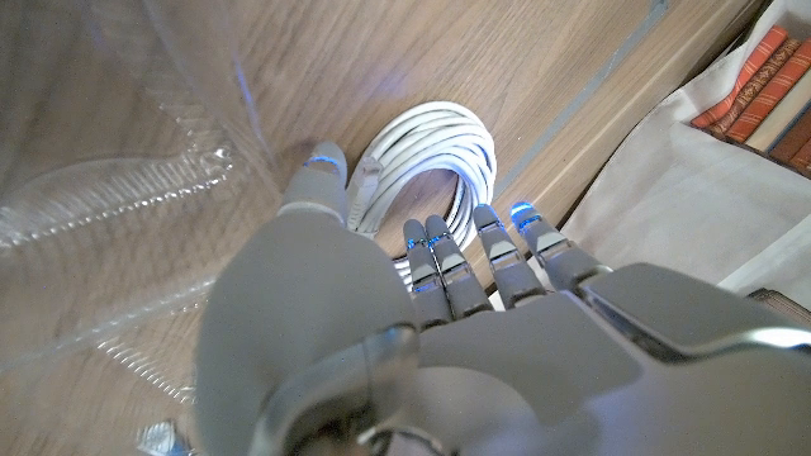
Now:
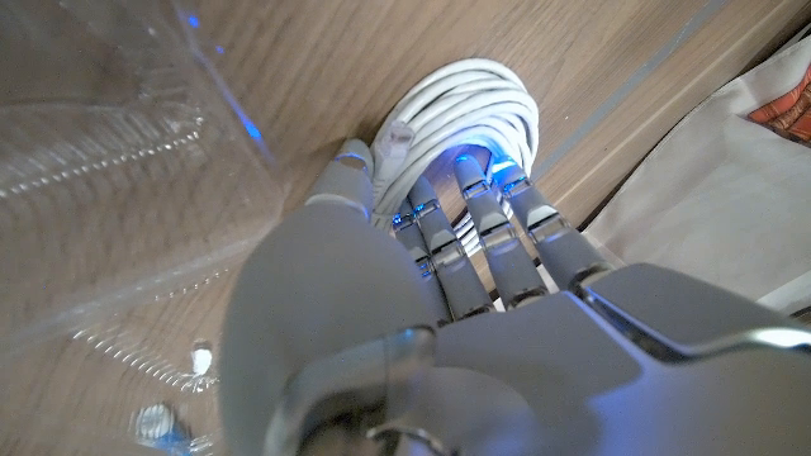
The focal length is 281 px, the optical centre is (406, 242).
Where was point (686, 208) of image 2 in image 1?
[646, 206]
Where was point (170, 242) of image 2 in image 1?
[175, 267]
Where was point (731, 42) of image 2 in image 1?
[663, 62]
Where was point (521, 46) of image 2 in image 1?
[465, 87]
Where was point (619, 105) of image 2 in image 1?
[567, 123]
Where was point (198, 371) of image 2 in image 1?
hidden
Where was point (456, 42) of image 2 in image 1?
[408, 90]
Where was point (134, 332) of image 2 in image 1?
[144, 346]
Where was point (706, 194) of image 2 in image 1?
[663, 193]
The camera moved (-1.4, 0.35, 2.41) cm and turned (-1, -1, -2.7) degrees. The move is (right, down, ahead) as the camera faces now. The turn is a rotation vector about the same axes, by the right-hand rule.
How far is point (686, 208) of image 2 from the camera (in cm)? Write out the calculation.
Same point in image 1: (646, 206)
Lens distortion: small
Corrected for the turn = (646, 206) rotated by (1, 1, 2.7) degrees = (657, 212)
Shift in x = 657 - 686 = -29 px
Pixels from centre = 657 - 406 = 251 px
Depth = (focal length * move right - pixels from centre * move ahead) / shift = (281 * (-1.4) - 251 * 2.41) / (-29) = (-393.4 - 604.91) / (-29) = -998.31 / (-29) = 34.4 cm
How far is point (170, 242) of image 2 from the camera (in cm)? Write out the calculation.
Same point in image 1: (175, 267)
Lens distortion: small
Corrected for the turn = (175, 267) rotated by (1, 1, 2.7) degrees = (183, 251)
Shift in x = 183 - 170 = 13 px
Pixels from centre = 183 - 406 = -223 px
Depth = (focal length * move right - pixels from centre * move ahead) / shift = (281 * (-1.4) - (-223) * 2.41) / 13 = (-393.4 - (-537.43)) / 13 = 144.03 / 13 = 11.1 cm
